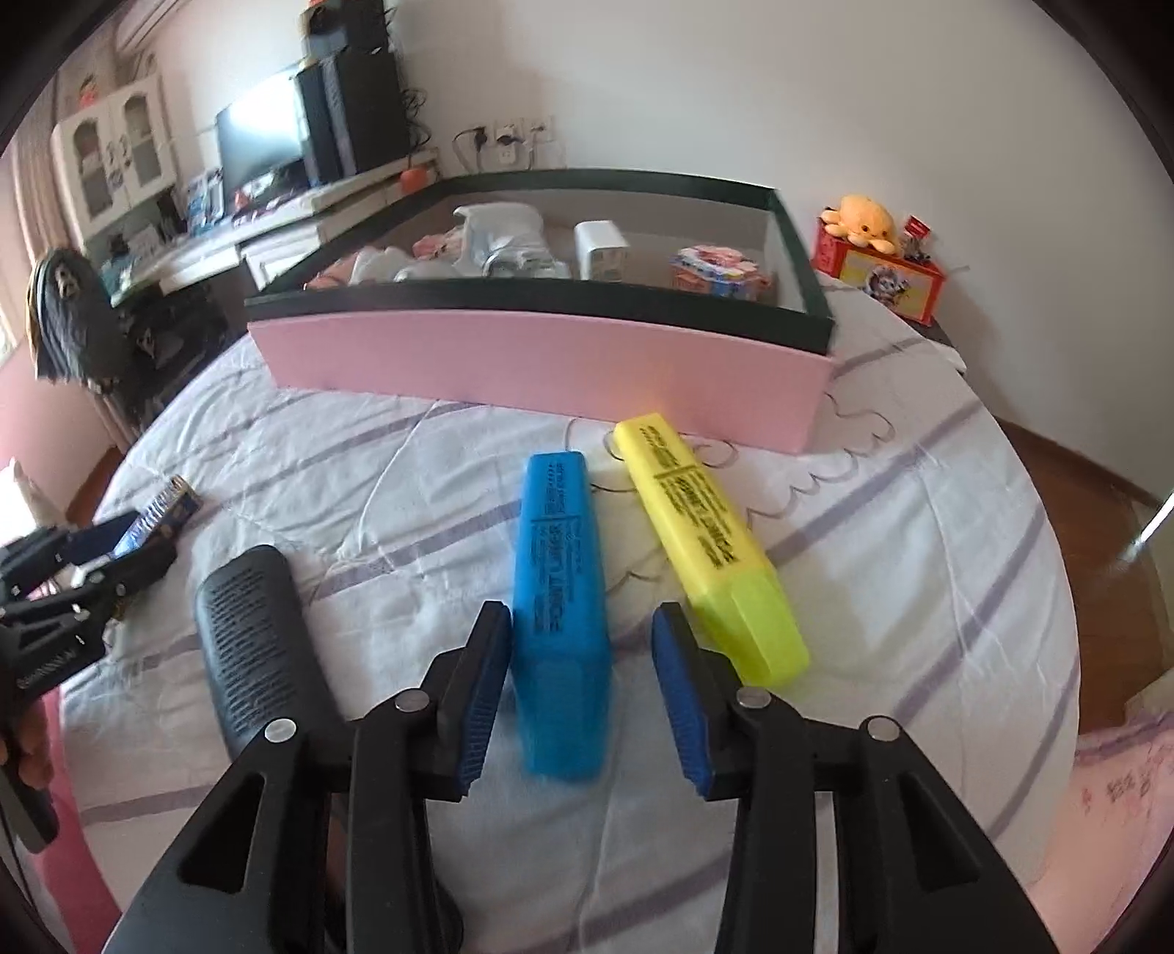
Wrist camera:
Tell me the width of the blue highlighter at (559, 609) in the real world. Around 0.9 inches, I'd say.
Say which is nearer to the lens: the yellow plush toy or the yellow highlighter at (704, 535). The yellow highlighter, it seems.
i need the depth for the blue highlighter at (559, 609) Estimated at 4.0 inches.
